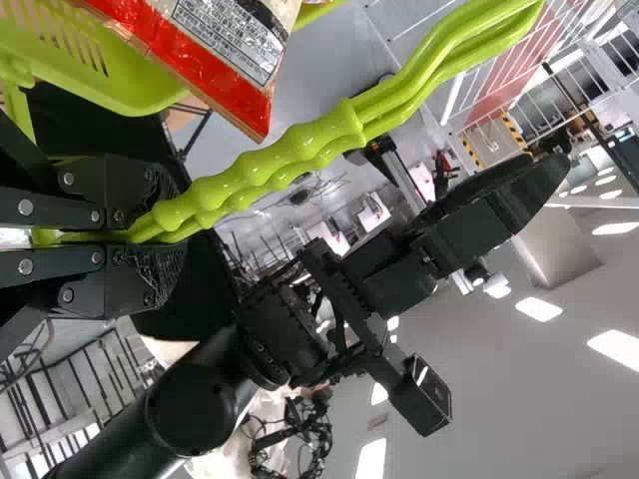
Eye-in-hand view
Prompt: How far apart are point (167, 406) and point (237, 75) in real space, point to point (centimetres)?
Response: My estimate is 24.3cm.

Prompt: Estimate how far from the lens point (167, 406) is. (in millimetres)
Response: About 295mm from the camera.

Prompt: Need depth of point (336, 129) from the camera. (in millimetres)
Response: Looks like 152mm.

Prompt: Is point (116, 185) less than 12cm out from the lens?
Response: no

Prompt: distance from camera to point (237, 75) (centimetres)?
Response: It's about 20.6cm away.

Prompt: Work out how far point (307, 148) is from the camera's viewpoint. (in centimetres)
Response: 15.2cm, roughly.

